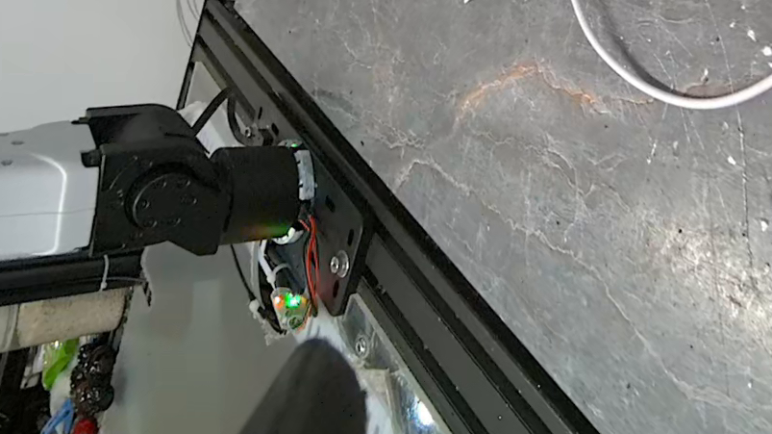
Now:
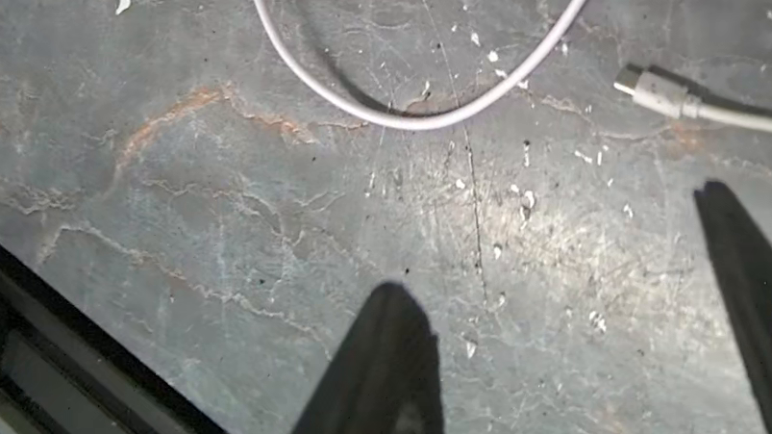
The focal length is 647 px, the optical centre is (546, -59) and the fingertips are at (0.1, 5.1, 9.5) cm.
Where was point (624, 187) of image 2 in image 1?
out of view
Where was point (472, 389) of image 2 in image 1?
[734, 346]
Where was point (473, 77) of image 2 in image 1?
[747, 68]
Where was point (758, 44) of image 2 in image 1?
out of view
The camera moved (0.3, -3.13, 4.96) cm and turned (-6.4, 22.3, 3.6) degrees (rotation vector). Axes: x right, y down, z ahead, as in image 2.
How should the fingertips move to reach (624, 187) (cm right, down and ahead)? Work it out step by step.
Match in image 1: out of view, so can't triangulate
Estimated depth ≈ 21.5 cm
Right of the camera ≈ 2.6 cm
Down from the camera ≈ 7.6 cm
Offset = (right, down, depth) - fingertips = (2.6, 7.6, 21.5) - (0.1, 5.1, 9.5) = (2.5, 2.5, 12.0) cm
Would closing now pinch that exact spot? no
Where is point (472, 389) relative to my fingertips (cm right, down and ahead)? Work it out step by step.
Match in image 1: (734, 346)
Lens distortion: small
Corrected for the turn = (734, 346) rotated by (6.4, -22.3, -3.6) degrees = (494, 234)
Parallax in y = 234 - 389 = -155 px
Pixels from centre = 234 - (-59) = 293 px
Depth = (focal length · move down - pixels from centre · move ahead) / parallax = (647 · (-3.13) - 293 · 4.96) / (-155) = (-2025.11 - 1453.28) / (-155) = -3478.39 / (-155) = 22.4 cm
Right of the camera ≈ -2.6 cm
Down from the camera ≈ 14.4 cm
Offset = (right, down, depth) - fingertips = (-2.6, 14.4, 22.4) - (0.1, 5.1, 9.5) = (-2.7, 9.3, 12.9) cm
Would closing now pinch that exact spot? no
